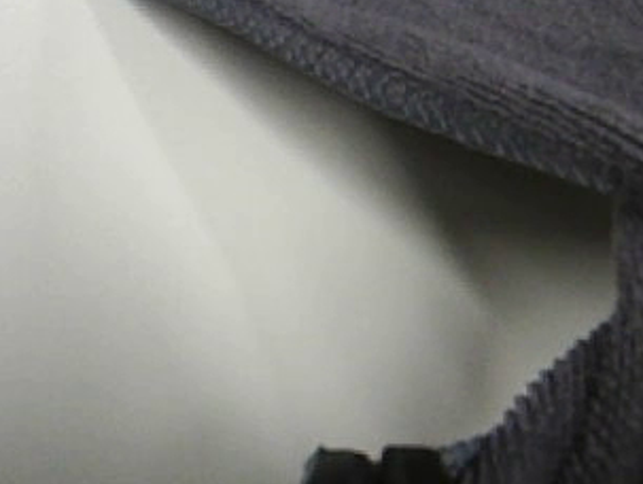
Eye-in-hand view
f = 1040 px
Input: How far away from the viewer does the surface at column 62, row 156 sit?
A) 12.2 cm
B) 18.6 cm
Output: B) 18.6 cm
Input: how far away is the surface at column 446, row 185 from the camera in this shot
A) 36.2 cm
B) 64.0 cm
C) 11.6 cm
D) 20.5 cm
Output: D) 20.5 cm
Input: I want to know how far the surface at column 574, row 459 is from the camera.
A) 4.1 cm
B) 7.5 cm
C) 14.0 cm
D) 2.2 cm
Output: C) 14.0 cm
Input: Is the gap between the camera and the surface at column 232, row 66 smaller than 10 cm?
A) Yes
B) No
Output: B) No
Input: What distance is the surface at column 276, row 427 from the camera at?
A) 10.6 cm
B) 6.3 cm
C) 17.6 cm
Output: C) 17.6 cm
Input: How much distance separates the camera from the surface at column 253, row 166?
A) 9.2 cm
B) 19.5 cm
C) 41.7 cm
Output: B) 19.5 cm
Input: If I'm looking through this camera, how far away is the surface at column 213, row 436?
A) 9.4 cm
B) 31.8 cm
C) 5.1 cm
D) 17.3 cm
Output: D) 17.3 cm
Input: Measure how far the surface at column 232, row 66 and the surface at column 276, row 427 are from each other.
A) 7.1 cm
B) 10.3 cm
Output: A) 7.1 cm
